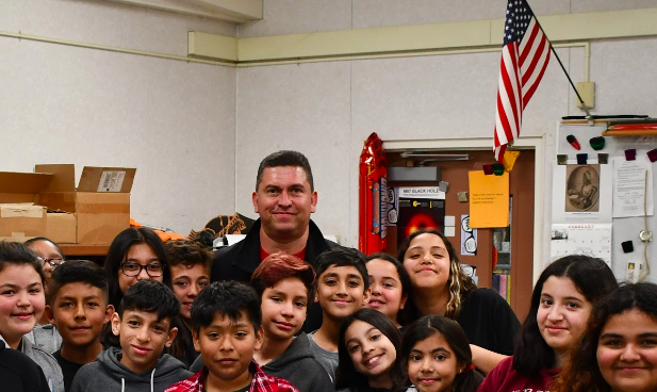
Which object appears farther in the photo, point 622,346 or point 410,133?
point 410,133

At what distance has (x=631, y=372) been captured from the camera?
183cm

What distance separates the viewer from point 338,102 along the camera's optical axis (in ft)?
22.3

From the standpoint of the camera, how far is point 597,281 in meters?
2.13

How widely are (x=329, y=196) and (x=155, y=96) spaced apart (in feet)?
4.67

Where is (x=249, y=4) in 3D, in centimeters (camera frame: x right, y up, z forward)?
(-58, 141, 697)

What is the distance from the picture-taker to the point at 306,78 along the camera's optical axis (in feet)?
22.7

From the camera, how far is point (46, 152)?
5837 mm

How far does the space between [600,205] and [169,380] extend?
12.9 feet

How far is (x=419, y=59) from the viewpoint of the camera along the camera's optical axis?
6549 millimetres

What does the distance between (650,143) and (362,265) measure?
136 inches

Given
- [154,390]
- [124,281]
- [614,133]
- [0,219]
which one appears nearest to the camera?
[154,390]

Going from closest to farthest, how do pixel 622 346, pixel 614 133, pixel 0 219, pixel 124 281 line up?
pixel 622 346, pixel 124 281, pixel 0 219, pixel 614 133

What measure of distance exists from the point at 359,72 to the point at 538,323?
4717 millimetres

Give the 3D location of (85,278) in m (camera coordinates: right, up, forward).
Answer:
(-0.75, -0.26, 2.89)

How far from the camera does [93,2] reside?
6.18m

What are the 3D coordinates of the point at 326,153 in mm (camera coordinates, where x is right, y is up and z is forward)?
(-16, 305, 6837)

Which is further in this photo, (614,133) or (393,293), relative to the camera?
(614,133)

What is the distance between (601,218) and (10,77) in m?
3.75

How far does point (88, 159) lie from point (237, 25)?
1.74 metres

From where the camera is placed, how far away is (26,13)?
227 inches

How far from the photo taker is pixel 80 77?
608cm
